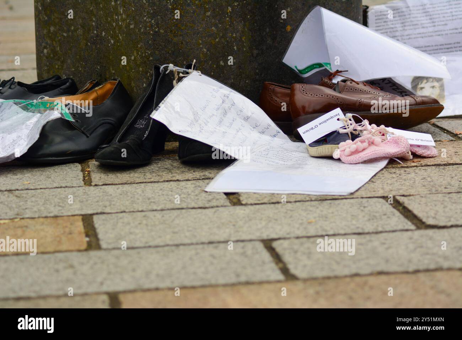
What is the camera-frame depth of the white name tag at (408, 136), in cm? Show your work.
Edge pixels: (387, 134), (434, 142)
Actual size parallel to the image plane ≈ 20.0 cm
Size in the image = sqrt((434 - 387)^2 + (142 - 134)^2) = 48 px
Focal length ≈ 520 px
Distance = focal length * actual size / size in the image = 520 * 20.0 / 48 = 216.7 cm
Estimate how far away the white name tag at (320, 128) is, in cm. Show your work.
Edge pixels: (301, 136), (344, 115)
Actual size parallel to the image plane ≈ 20.6 cm
Size in the image = sqrt((344 - 301)^2 + (136 - 115)^2) = 48 px
Distance = focal length * actual size / size in the image = 520 * 20.6 / 48 = 223.2 cm
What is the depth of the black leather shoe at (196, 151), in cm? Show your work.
Edge pixels: (178, 150), (214, 150)
Actual size parallel to the image plane ≈ 14.7 cm
Size in the image = 214 - 178 = 36 px
Distance = focal length * actual size / size in the image = 520 * 14.7 / 36 = 212.3 cm
